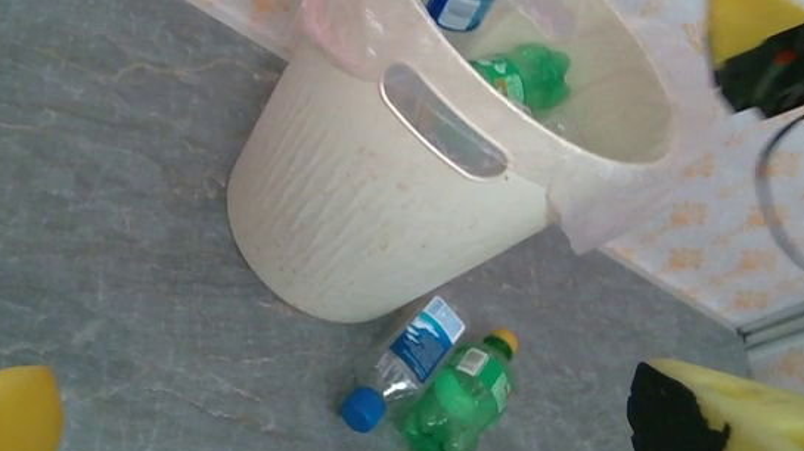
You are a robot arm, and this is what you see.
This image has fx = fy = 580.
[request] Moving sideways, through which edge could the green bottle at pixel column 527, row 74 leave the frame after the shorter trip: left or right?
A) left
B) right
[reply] B
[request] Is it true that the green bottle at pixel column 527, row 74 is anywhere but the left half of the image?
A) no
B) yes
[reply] B
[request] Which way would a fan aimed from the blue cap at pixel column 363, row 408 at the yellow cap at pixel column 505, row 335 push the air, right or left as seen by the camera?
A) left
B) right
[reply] B
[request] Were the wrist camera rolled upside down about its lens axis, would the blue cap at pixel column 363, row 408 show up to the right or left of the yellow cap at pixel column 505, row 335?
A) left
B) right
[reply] B
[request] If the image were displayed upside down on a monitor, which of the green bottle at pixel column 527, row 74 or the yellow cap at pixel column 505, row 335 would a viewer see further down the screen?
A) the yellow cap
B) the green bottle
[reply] B
